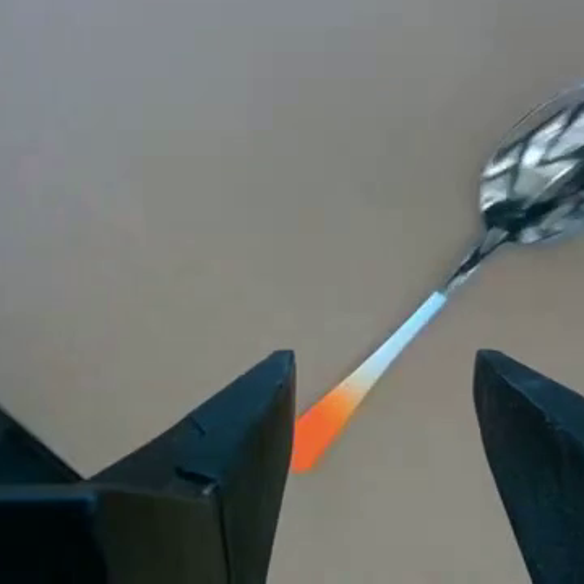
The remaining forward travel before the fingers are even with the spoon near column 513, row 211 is 6 cm.
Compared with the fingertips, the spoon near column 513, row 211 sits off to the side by 4 cm to the right.
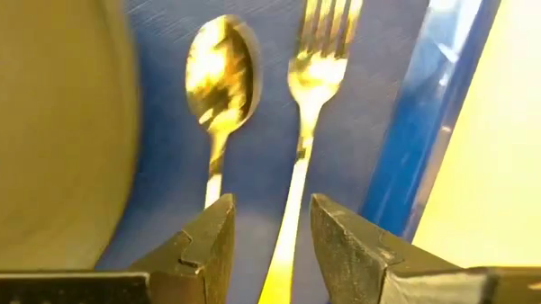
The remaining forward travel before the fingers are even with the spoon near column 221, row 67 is 7 cm.
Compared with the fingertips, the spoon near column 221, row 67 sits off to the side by 3 cm to the left.
